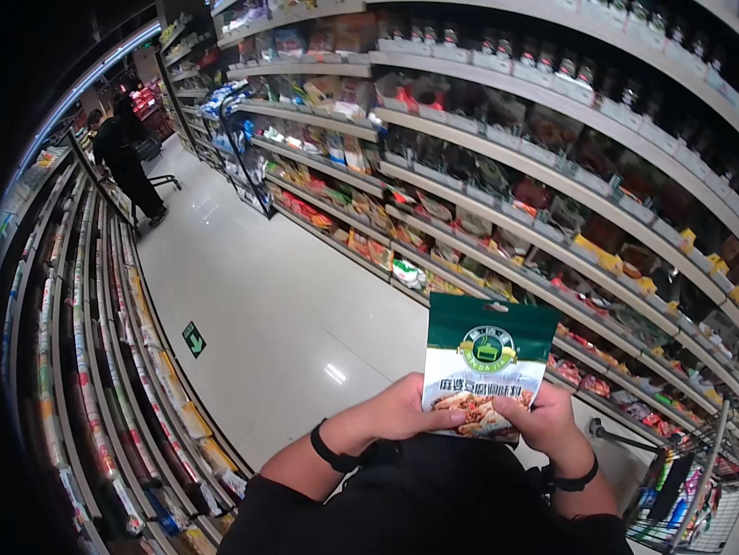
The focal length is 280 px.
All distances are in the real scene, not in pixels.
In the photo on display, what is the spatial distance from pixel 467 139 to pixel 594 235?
0.46 metres

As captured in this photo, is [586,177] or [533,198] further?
[533,198]

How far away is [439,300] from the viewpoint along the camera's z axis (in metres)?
0.27

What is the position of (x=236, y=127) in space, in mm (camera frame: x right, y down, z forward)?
(-976, -1019, 1616)

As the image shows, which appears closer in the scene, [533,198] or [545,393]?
[545,393]

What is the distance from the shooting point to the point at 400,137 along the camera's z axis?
3.104 feet

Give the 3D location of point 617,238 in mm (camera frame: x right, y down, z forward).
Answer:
(688, -122, 567)

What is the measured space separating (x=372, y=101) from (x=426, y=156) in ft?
1.03

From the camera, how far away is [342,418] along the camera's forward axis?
0.984ft

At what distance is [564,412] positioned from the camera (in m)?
0.22

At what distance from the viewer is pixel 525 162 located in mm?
608

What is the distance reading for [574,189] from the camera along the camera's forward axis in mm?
547

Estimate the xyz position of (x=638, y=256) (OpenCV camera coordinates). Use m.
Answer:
(0.754, -0.072, 0.534)

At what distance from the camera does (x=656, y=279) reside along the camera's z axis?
0.59 m

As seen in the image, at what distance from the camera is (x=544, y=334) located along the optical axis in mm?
233

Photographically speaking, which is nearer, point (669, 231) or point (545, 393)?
point (545, 393)

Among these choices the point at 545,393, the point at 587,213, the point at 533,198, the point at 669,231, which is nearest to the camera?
the point at 545,393

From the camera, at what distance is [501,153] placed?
640mm

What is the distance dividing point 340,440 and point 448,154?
882 mm

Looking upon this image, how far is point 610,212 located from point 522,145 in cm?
28.4

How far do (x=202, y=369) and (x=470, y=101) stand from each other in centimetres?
201.3

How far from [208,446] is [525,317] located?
1590mm

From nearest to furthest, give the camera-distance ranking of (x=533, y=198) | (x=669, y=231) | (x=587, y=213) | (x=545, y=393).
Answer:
1. (x=545, y=393)
2. (x=669, y=231)
3. (x=587, y=213)
4. (x=533, y=198)
